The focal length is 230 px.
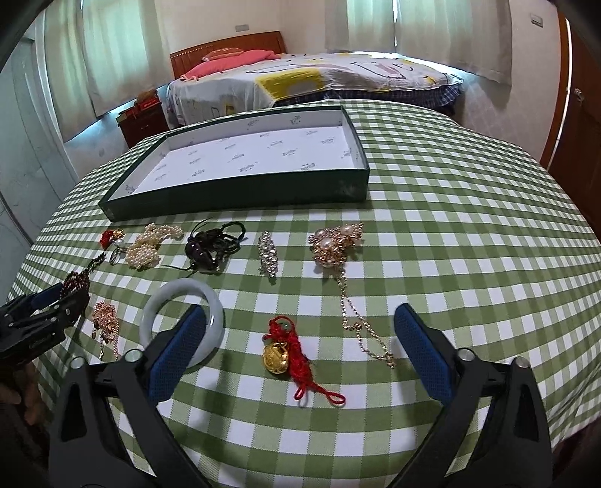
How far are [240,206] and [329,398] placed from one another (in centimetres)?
18.1

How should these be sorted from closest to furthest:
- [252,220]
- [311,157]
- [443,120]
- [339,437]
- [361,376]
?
[339,437], [361,376], [252,220], [311,157], [443,120]

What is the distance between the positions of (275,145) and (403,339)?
0.292 m

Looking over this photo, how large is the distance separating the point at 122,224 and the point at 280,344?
0.260 meters

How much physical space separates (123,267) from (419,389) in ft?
0.877

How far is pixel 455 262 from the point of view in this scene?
6.01 inches

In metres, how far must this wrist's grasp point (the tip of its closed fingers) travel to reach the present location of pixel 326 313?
0.021

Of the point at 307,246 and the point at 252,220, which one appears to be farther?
the point at 252,220

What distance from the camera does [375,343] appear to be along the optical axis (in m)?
0.123

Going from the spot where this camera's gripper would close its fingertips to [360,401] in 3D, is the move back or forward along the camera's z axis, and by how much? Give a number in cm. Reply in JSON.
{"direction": "back", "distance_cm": 2.9}

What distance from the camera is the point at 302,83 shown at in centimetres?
57.6

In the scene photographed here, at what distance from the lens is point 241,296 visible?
15.4 centimetres

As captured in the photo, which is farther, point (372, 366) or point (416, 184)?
point (416, 184)

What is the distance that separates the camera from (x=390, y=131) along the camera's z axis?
0.324 metres

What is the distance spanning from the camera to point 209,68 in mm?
1522

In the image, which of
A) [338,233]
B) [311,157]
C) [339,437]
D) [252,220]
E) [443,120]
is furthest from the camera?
[443,120]

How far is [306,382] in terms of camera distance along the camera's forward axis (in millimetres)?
106

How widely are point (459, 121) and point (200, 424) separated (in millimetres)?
1898

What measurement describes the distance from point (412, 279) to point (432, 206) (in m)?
0.092

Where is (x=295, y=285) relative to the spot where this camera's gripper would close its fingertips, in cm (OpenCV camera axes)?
(-0.4, -0.7, 2.7)

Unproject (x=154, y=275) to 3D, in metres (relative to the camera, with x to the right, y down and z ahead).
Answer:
(-0.128, 0.029, 0.173)

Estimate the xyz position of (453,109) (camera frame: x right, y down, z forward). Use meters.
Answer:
(1.073, -0.930, 1.160)

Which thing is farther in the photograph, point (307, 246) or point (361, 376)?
point (307, 246)

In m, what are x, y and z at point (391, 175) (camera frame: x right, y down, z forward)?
(0.101, -0.074, 0.235)

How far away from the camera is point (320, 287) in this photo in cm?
15.3

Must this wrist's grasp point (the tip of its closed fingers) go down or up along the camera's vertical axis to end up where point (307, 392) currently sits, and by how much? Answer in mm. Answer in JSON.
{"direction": "down", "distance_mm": 45}

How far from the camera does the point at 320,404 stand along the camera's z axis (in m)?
0.102
